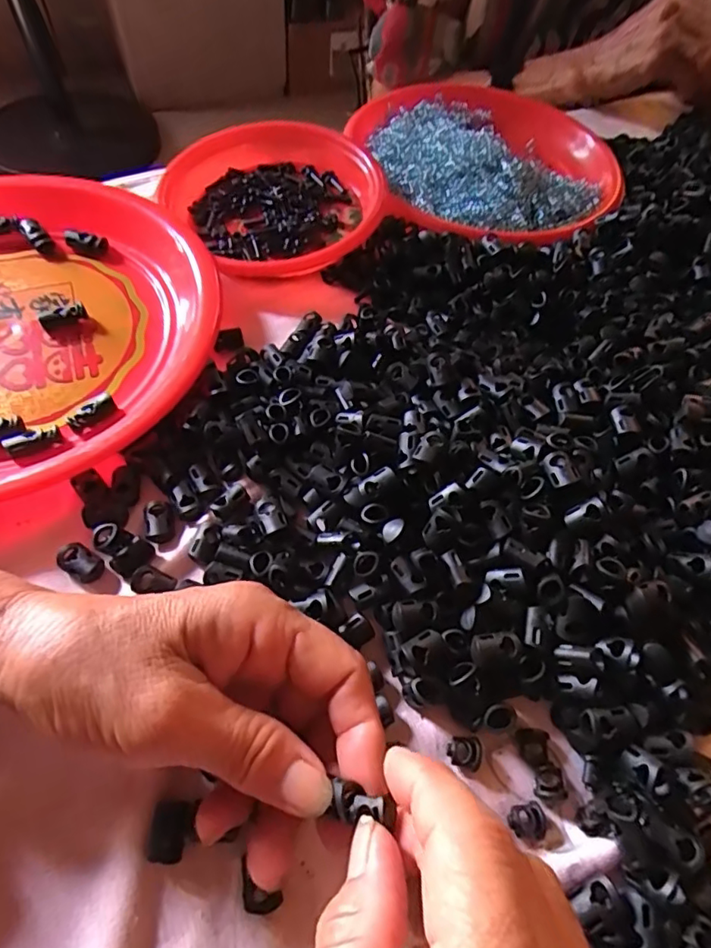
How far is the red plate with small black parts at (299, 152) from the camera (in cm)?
40.3
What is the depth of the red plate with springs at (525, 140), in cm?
44.4
